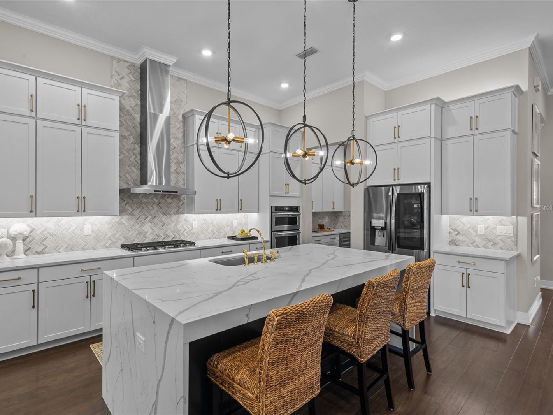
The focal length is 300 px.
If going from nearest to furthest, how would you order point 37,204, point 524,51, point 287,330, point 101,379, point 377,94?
point 287,330 < point 101,379 < point 37,204 < point 524,51 < point 377,94

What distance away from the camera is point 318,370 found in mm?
1616

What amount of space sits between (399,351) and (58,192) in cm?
381

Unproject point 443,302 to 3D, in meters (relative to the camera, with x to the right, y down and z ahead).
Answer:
(2.22, 1.27, 4.12)

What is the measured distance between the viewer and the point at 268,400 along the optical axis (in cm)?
137

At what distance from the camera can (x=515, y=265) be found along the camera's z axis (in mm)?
3833

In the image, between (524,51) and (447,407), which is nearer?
(447,407)

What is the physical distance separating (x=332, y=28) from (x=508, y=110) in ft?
7.75

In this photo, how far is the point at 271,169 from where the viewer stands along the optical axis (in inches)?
205

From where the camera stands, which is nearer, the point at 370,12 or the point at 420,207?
the point at 370,12

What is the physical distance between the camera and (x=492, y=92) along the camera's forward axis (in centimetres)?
391

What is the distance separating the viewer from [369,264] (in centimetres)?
263

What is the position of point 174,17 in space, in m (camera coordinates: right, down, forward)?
(-1.14, -2.13, 3.33)

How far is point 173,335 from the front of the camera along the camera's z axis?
53.6 inches

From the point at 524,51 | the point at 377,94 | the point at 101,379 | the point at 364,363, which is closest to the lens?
the point at 364,363

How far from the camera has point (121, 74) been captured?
4.03 metres

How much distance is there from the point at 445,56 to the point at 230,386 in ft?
16.0

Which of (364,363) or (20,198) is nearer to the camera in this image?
(364,363)

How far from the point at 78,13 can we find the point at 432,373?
507 centimetres

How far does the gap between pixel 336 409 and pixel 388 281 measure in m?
1.04

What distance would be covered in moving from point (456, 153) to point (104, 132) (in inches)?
181

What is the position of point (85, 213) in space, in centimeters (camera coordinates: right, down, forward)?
(-223, 7, 341)

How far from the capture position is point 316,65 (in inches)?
178
